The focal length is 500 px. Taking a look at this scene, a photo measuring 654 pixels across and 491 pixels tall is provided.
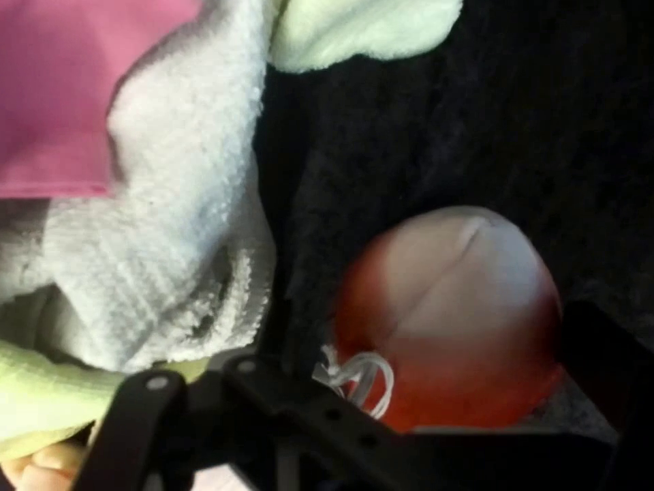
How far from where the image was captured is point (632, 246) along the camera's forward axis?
19.5 cm

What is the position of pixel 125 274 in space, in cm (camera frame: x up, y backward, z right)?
(-0.8, -13.1, -5.3)

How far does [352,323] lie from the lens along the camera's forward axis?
15.7cm

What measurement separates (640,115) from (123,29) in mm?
171

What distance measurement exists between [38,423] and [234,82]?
11.9 centimetres

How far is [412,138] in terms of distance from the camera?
0.634 feet

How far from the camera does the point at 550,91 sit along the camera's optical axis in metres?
0.180

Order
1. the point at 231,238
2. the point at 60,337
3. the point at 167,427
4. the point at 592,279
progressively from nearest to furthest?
the point at 167,427
the point at 60,337
the point at 231,238
the point at 592,279

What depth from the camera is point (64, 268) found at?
4.99 inches

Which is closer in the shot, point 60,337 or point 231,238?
point 60,337

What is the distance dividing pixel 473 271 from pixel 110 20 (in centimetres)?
11.5

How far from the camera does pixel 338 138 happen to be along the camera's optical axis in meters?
0.197

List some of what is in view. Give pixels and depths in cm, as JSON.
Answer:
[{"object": "whitish towel", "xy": [176, 157], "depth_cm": 12.9}]

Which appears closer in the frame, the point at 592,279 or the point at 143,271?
the point at 143,271

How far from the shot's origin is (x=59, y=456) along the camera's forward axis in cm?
20.7

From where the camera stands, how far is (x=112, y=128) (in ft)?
0.414

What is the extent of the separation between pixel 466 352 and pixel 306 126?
0.105 metres

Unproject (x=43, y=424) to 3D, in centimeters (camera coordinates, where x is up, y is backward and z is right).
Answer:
(-5.5, -15.6, -8.8)
